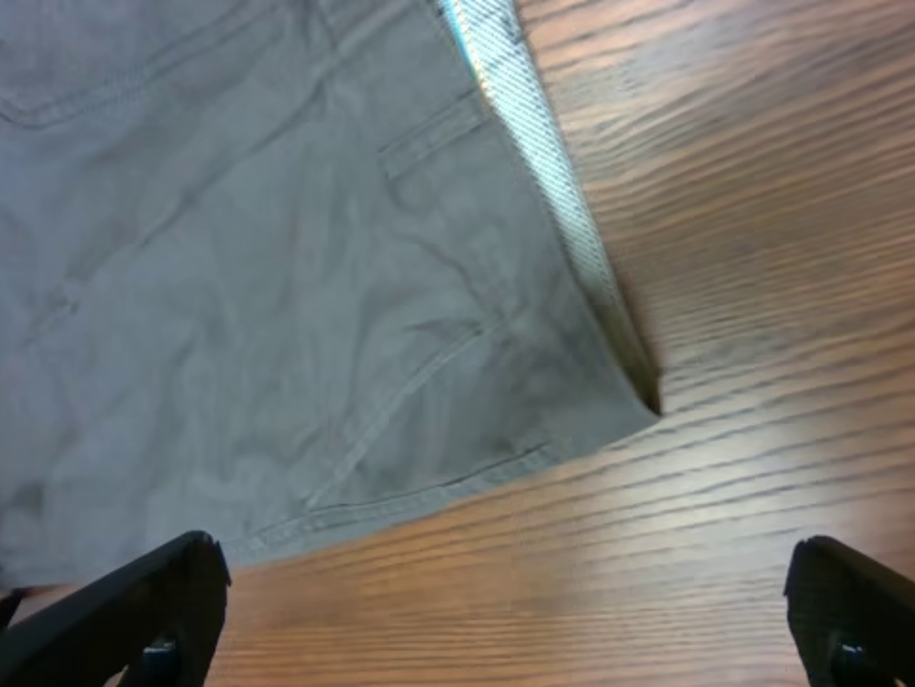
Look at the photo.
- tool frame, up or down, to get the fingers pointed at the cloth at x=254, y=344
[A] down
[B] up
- A
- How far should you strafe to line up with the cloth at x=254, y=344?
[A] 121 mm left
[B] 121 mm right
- A
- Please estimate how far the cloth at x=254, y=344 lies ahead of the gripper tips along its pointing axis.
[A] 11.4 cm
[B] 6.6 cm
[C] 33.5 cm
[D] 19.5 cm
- D
